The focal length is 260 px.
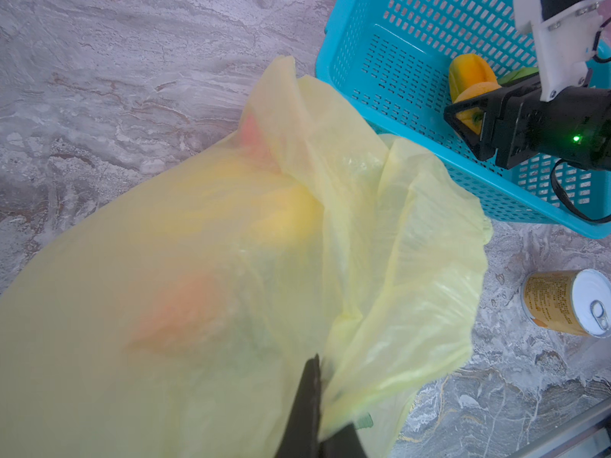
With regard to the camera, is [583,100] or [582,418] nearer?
[583,100]

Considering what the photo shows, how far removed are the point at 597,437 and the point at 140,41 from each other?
0.75 meters

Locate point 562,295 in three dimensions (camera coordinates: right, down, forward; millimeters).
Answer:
(312, 75, 294)

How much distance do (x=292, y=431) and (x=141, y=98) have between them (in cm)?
34.9

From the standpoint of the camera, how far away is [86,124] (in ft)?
0.93

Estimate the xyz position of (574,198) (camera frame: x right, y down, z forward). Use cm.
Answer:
(32.8, -3.5, 29.3)

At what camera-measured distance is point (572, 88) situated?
0.21 metres

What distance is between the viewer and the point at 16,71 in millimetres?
282

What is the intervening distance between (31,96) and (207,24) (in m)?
0.20

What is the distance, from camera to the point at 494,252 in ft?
1.14

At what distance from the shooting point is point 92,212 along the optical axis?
271 mm

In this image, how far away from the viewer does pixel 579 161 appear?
210mm

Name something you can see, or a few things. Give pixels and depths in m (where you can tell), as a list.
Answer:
- white-lidded can [576, 302]: 0.284 m
- bag [195, 278]

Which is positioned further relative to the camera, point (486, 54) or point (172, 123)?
point (486, 54)

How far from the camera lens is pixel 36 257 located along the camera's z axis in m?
0.25

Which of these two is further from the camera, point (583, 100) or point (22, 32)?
point (22, 32)

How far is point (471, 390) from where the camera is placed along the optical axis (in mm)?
308

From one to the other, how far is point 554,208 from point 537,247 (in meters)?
0.15
